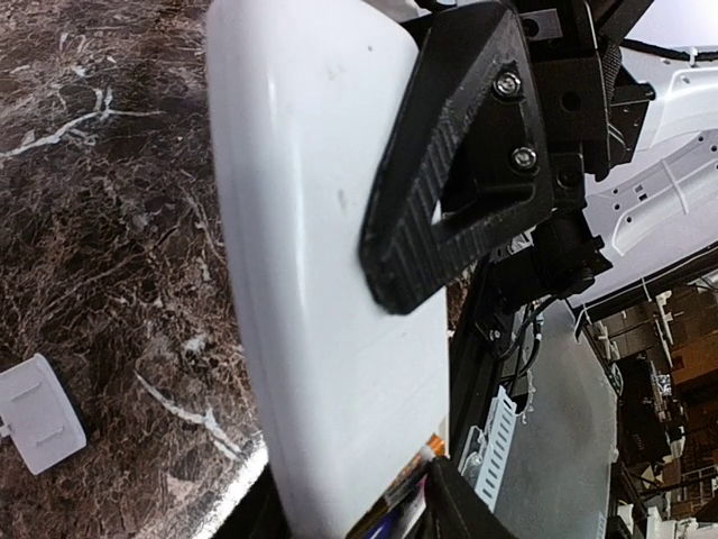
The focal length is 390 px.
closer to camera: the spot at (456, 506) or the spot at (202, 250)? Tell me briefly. The spot at (456, 506), I think.
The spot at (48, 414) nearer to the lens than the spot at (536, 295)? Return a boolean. true
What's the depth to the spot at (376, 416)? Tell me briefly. I'd say 68 millimetres.
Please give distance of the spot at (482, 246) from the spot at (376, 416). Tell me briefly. Around 45 millimetres.
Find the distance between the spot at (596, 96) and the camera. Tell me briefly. About 89 millimetres.
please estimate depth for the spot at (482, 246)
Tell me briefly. Around 85 millimetres.
